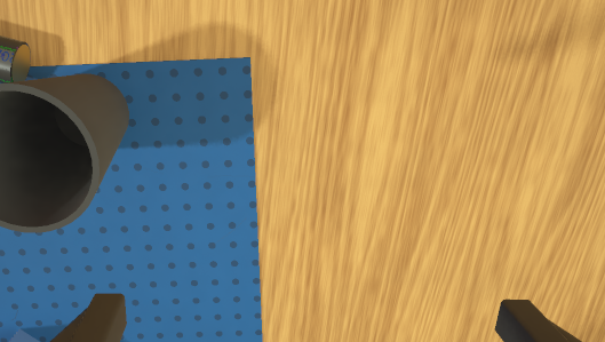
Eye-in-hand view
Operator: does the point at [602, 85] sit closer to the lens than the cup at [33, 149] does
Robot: No.
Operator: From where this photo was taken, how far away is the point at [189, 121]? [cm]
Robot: 30.6 centimetres.
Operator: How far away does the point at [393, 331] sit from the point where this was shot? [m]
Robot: 0.372 metres.
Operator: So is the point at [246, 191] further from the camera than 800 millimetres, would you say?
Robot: No.
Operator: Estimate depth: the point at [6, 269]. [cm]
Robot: 32.7 centimetres.
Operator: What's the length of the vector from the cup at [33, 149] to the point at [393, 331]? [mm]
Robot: 273 millimetres.
